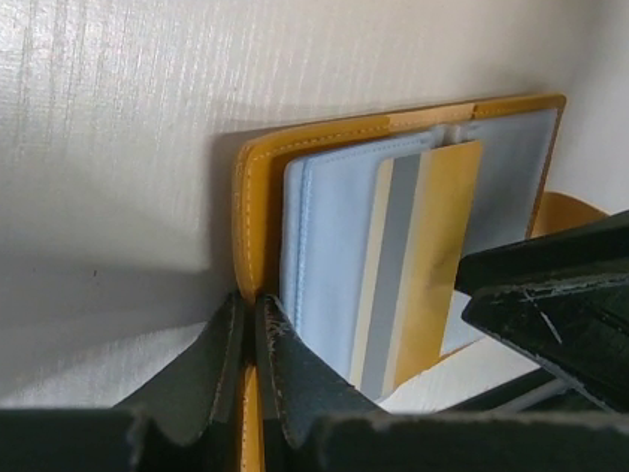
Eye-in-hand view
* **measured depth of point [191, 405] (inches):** 3.0
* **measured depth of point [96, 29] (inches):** 4.0
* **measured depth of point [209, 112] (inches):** 4.9
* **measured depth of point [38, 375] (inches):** 4.6
